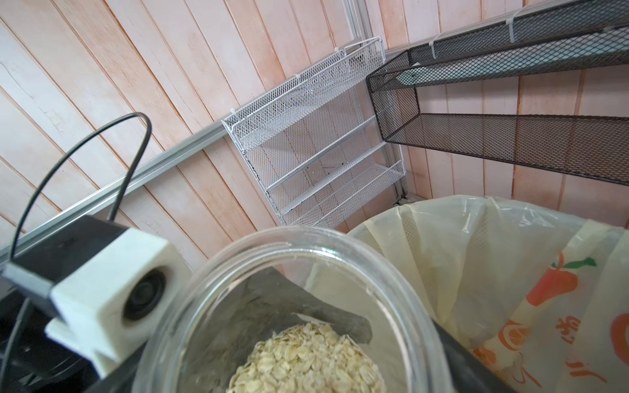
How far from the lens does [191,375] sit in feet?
0.252

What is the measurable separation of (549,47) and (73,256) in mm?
366

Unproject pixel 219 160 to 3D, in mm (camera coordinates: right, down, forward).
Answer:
(-190, -71, 503)

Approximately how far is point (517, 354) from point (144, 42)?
67.6 cm

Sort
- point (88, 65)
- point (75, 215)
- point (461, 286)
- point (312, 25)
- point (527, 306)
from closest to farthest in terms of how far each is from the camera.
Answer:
point (527, 306) → point (461, 286) → point (88, 65) → point (75, 215) → point (312, 25)

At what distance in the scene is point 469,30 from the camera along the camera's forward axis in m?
0.325

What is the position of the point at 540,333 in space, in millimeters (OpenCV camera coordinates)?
(218, 119, 201)

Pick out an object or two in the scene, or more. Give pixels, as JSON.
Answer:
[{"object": "open jar", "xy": [305, 290]}, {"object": "oatmeal", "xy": [305, 361]}]

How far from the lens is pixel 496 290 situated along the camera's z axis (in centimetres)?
21.4

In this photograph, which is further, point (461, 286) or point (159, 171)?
point (159, 171)

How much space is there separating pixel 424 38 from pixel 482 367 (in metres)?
0.551

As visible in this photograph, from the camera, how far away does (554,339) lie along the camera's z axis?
19.3cm

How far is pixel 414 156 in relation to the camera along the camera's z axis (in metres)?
0.635

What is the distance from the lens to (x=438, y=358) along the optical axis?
0.064 meters

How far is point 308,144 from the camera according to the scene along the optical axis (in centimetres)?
52.5

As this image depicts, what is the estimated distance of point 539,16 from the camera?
0.262 metres

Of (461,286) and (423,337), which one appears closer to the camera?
(423,337)

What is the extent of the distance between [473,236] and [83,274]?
272 mm
